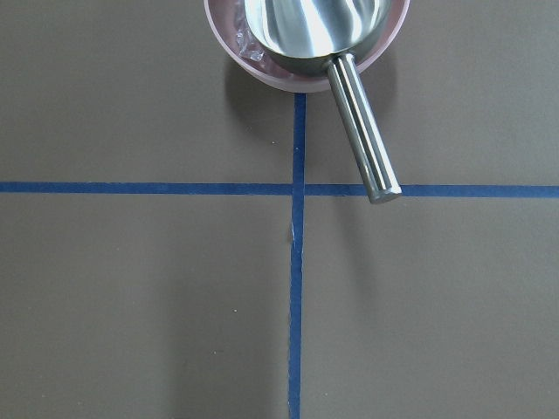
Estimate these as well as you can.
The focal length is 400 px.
pixel [216, 78] further than 0.88 metres from cam
Reply YES or NO.
Answer:
NO
Would pixel [104, 31] be more than 0.2 metres from the camera in this shot? Reply YES or NO.
Answer:
YES
Pixel [95, 43] — depth? Roughly is fine.
Answer:
Approximately 0.37 metres.
Estimate, in the real 3D scene, the distance from pixel [95, 43] to pixel [216, 78]. Roughly is fine.
Answer:
Looks like 0.12 metres.
Is the separation between pixel [80, 154] and the camera under 0.19 metres? Reply YES or NO.
Answer:
NO
Is the gap between the camera and pixel [140, 152] smaller than 0.2 metres? Reply YES or NO.
Answer:
NO
What distance separates pixel [273, 333] from the camera? Roughly is fine.
Answer:
Around 0.34 metres.
